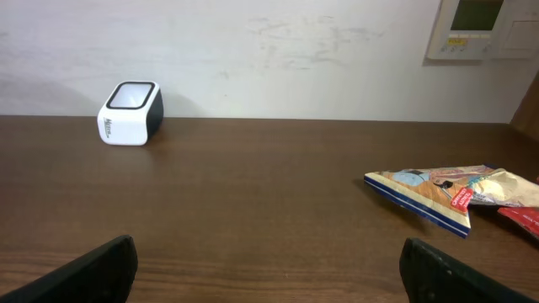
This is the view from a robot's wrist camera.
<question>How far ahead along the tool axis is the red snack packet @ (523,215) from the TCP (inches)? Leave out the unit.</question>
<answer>7.4</answer>
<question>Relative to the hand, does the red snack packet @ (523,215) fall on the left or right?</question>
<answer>right</answer>
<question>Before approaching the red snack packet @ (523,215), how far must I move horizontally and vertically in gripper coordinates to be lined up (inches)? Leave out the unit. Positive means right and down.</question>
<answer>(11.7, 5.1)</answer>
